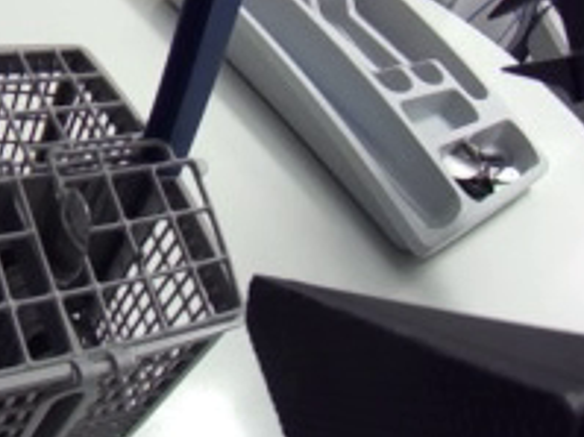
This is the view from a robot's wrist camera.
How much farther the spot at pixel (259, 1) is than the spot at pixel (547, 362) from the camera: 534 mm.
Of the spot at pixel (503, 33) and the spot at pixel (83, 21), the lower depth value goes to the spot at pixel (83, 21).
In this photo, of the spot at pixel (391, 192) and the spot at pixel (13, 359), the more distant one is the spot at pixel (391, 192).
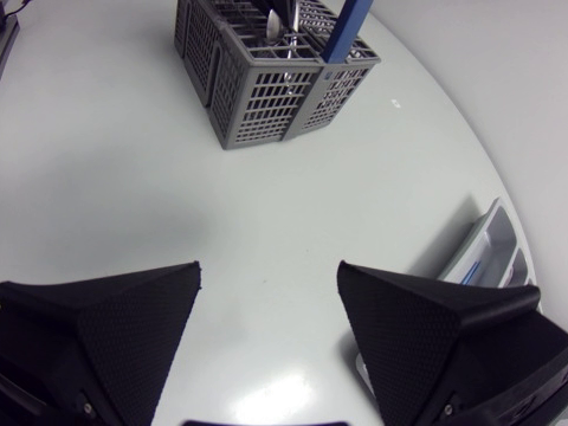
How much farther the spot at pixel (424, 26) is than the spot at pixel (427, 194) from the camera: 153 mm.
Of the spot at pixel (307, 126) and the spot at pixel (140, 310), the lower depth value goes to the spot at pixel (140, 310).
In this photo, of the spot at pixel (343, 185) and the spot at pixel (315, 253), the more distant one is the spot at pixel (343, 185).
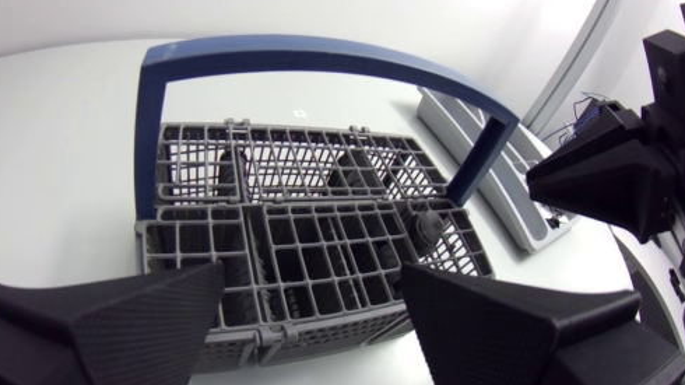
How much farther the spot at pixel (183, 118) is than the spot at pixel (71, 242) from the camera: 158 mm.
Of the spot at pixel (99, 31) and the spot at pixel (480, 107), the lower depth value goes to the spot at pixel (480, 107).
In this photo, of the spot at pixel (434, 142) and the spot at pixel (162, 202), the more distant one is the spot at pixel (434, 142).
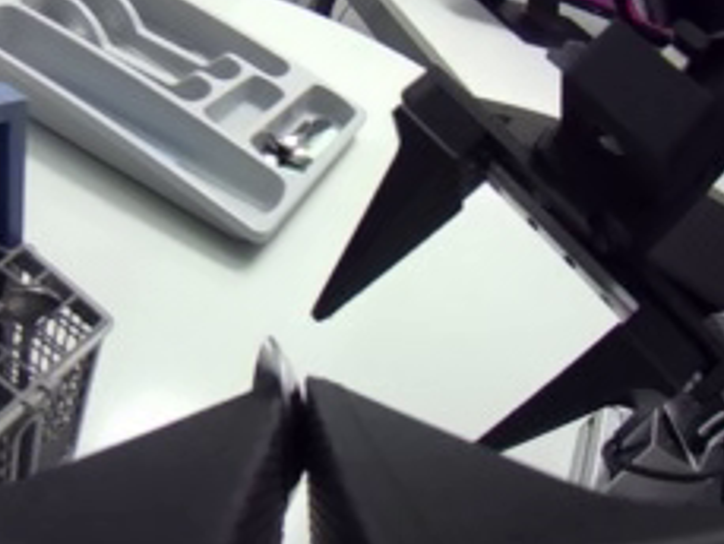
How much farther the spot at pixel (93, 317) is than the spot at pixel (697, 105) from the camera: 131 mm.
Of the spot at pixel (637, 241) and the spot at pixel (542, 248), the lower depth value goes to the spot at pixel (637, 241).
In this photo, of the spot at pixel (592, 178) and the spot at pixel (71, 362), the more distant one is the spot at pixel (71, 362).
